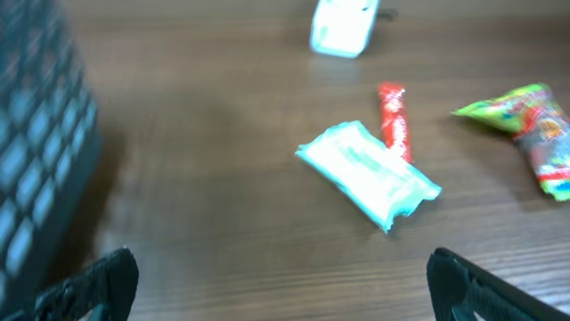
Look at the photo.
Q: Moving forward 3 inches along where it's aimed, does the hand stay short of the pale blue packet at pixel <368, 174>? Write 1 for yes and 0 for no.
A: 1
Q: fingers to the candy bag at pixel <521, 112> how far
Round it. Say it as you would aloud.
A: fifteen inches
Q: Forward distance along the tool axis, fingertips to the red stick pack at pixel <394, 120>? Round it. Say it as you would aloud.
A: eleven inches
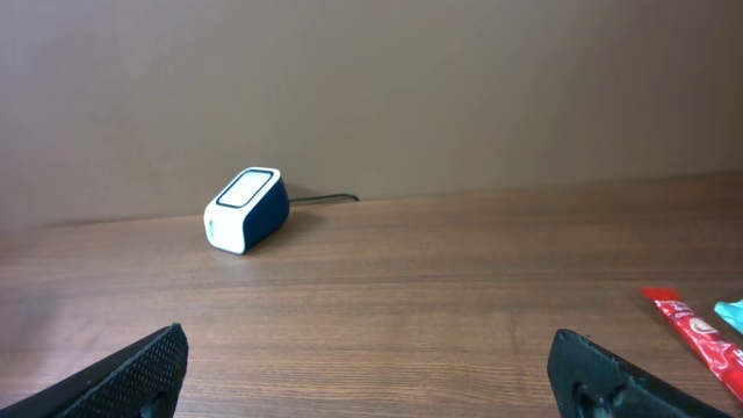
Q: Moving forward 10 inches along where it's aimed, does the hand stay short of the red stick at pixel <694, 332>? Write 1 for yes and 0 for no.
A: 0
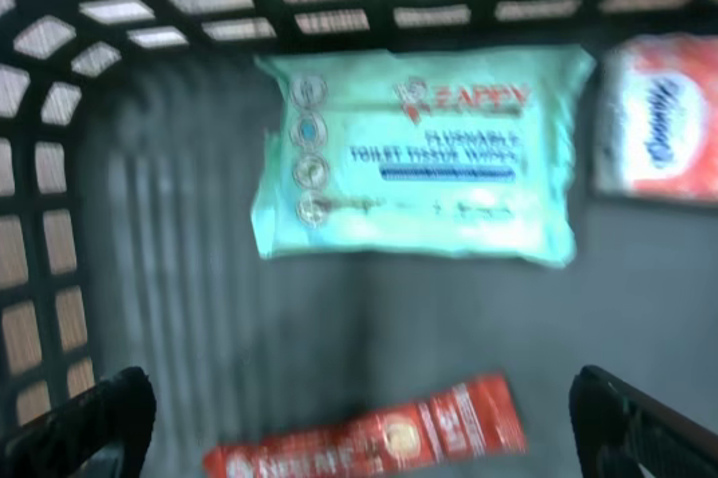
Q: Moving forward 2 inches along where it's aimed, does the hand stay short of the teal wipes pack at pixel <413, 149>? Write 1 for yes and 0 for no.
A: 1
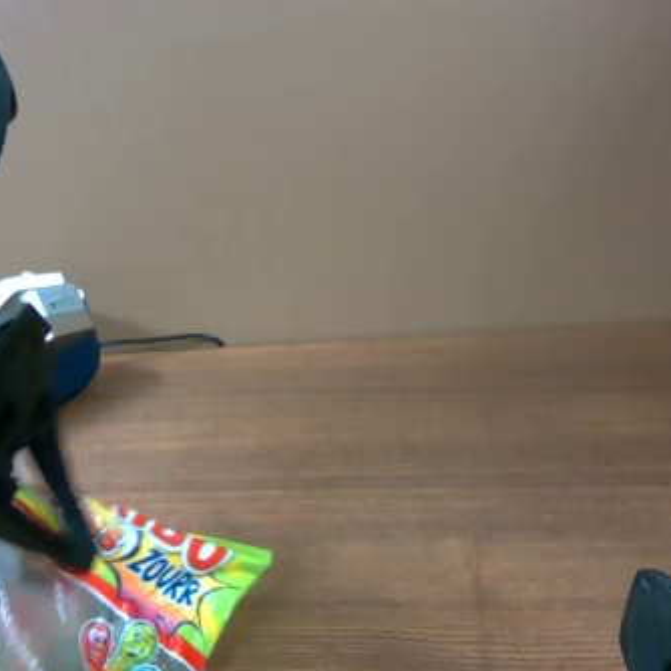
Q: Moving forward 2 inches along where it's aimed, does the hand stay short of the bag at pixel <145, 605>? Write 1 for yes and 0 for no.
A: 1
